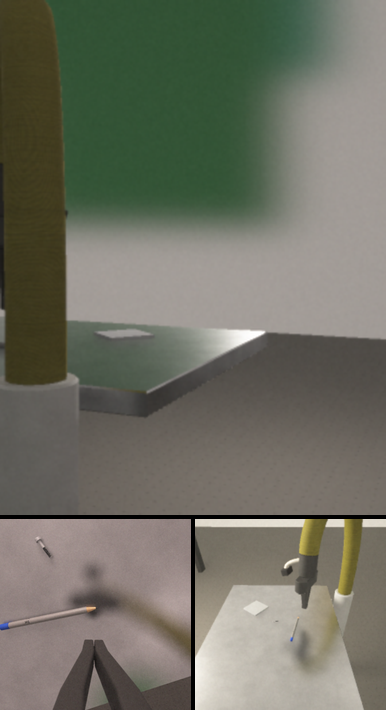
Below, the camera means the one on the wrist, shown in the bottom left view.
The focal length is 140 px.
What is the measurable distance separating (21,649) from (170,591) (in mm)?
232

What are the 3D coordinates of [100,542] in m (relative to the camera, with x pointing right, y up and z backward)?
(0.006, 0.089, -0.177)

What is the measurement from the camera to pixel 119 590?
0.634 ft

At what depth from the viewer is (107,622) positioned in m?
0.206

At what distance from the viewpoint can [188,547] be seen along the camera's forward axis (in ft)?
0.594

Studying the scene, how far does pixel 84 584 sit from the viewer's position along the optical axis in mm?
190

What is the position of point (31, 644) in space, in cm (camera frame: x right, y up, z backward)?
(-9.9, -4.6, -21.3)

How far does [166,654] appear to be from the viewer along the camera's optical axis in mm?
222

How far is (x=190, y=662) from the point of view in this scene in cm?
22.7

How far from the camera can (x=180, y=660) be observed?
0.739 ft

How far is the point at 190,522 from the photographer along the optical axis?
174 mm

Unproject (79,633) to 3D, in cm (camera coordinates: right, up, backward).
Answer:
(-2.5, -2.8, -20.9)

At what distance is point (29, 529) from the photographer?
0.558 ft
